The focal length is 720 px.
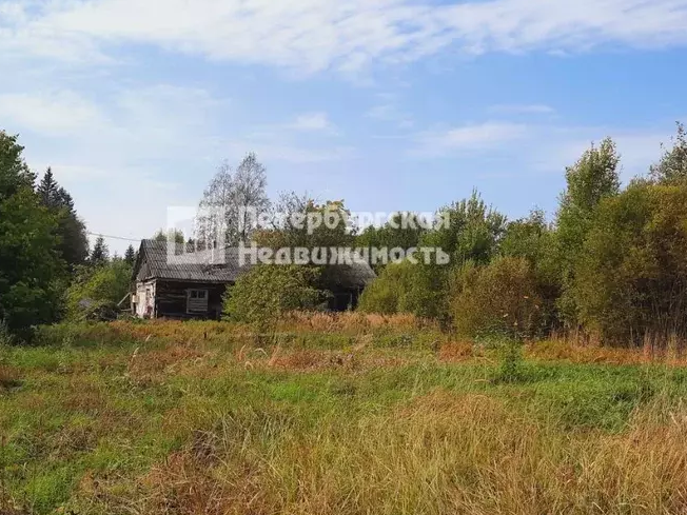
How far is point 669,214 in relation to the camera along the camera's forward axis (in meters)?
16.6

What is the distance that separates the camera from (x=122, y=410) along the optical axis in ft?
27.1

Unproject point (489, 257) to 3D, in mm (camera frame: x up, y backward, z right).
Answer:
(8, -23504, 4699)

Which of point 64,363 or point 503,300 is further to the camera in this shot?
point 503,300

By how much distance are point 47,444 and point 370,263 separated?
1389 inches

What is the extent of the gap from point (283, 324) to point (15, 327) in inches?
333

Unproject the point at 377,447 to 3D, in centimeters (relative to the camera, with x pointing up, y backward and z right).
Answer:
(-139, -532, 25)

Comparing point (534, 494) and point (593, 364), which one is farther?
point (593, 364)

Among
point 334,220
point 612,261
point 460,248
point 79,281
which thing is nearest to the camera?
point 612,261

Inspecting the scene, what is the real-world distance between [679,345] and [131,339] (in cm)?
1307

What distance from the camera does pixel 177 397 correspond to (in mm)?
9043

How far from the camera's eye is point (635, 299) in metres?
17.3

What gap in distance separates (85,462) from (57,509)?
4.10ft

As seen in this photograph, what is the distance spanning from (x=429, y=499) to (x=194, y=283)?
109 ft

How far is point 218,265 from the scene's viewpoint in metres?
37.0

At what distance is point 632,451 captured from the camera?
16.4ft

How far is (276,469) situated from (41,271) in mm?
16951

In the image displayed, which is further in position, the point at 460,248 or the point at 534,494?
the point at 460,248

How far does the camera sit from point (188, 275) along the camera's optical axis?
118ft

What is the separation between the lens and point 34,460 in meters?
6.20

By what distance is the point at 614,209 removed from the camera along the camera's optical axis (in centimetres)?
1721

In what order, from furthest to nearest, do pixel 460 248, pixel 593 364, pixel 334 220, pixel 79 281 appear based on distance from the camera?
pixel 79 281, pixel 334 220, pixel 460 248, pixel 593 364

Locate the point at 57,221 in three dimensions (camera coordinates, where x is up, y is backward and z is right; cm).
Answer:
(105, -2065, -840)
